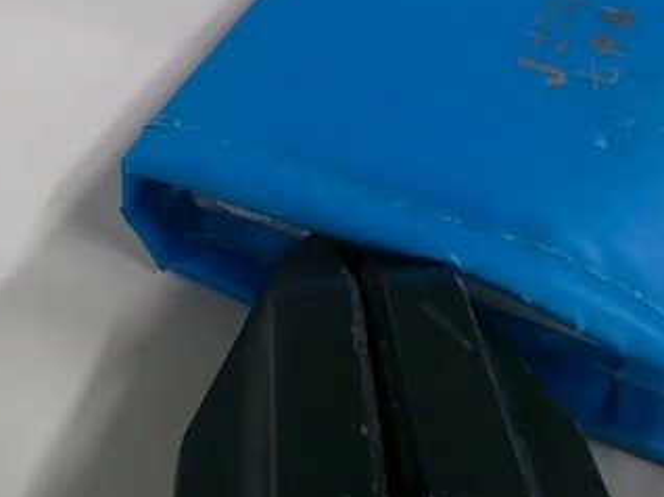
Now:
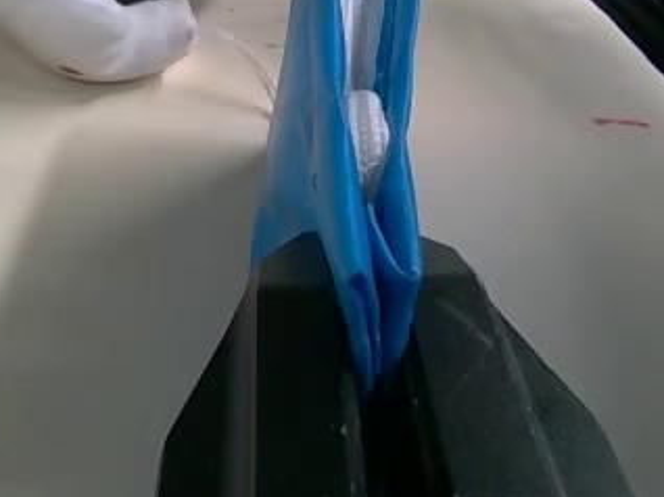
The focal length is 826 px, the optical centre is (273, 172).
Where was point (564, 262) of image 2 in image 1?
out of view
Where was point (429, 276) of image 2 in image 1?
on the gripper
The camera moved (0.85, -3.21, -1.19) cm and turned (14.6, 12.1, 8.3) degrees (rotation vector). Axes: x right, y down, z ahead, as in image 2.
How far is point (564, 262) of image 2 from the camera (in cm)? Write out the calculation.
In image 1: out of view, so can't triangulate
Estimated depth ≈ 21.4 cm
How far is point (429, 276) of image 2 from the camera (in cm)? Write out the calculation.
In image 1: it moves with the camera, so can't triangulate
Estimated depth ≈ 7.6 cm
